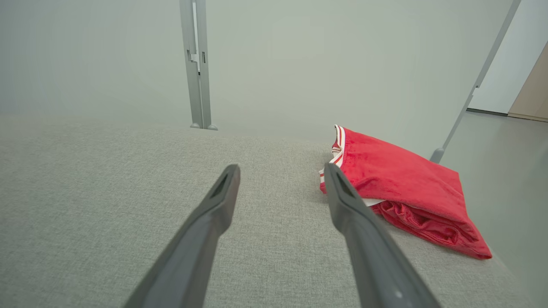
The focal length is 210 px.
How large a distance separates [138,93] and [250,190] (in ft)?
2.391

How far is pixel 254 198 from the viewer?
292 millimetres

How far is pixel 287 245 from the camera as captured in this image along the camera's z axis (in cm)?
23.6

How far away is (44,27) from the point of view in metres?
0.677

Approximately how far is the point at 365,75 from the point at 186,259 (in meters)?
0.818

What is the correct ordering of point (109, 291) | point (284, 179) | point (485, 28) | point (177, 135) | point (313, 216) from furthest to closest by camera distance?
point (485, 28), point (177, 135), point (284, 179), point (313, 216), point (109, 291)

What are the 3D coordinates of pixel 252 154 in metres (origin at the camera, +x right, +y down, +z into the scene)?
(-0.038, 0.002, 0.395)

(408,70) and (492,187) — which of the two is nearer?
(408,70)

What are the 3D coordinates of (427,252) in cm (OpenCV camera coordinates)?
(18.9, 12.1, 25.0)

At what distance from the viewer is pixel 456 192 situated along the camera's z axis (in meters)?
0.282

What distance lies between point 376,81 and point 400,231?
2.049ft

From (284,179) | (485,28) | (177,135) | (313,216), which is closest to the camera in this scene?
(313,216)

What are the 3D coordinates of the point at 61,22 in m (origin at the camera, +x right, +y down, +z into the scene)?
(-0.715, -0.446, 0.671)

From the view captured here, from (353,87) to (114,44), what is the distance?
848 millimetres

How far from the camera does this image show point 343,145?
0.349m

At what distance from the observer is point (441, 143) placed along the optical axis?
85.2 centimetres

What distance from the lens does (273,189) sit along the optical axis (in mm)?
312

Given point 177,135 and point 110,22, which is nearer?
point 177,135

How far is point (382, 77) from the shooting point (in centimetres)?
73.6

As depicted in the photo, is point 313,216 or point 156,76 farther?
point 156,76

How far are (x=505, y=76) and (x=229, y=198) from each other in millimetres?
3736

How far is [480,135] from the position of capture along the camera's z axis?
7.151 feet

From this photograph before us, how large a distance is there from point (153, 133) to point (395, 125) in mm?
826
